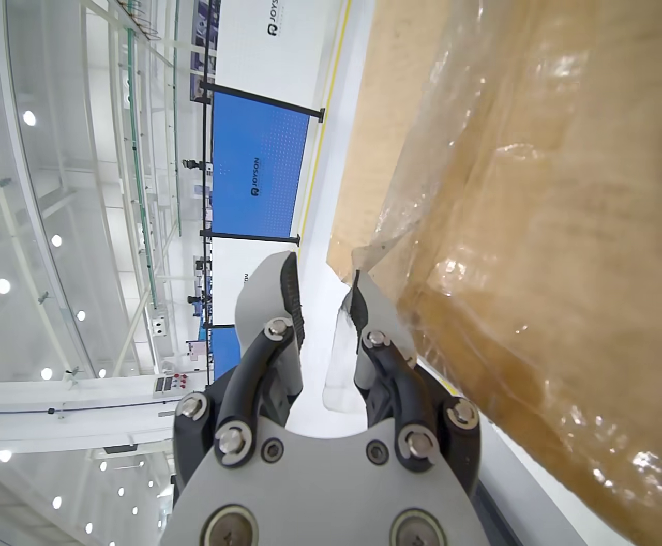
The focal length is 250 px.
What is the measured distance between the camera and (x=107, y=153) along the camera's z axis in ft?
18.932

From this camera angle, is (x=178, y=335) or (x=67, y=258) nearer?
(x=67, y=258)

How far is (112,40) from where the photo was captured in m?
4.840

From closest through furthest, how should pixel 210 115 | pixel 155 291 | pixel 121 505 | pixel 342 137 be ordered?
pixel 342 137 < pixel 210 115 < pixel 121 505 < pixel 155 291

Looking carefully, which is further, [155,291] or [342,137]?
[155,291]

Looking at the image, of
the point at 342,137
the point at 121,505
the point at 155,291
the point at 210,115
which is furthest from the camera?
the point at 155,291

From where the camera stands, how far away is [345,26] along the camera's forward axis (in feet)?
6.787

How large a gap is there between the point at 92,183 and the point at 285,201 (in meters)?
5.321

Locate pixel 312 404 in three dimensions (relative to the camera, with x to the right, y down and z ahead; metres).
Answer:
(-0.085, 1.284, 2.523)

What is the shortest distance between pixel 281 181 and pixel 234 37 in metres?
1.292

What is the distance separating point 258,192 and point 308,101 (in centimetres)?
105.0

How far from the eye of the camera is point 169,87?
246.07 inches

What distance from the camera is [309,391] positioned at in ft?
8.590

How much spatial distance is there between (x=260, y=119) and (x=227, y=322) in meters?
2.587

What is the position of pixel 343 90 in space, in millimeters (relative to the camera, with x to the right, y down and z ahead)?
(193, -1643, 2096)

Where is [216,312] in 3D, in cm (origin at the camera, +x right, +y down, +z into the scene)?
(-144.5, 45.8, 340.7)

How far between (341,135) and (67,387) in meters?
4.762

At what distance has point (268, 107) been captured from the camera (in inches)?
93.23

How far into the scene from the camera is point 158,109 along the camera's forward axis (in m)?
6.264

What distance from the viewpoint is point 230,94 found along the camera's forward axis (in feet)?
7.289

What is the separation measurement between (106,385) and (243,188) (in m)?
3.539

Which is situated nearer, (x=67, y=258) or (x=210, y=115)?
(x=210, y=115)

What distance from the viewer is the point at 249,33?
6.609 ft
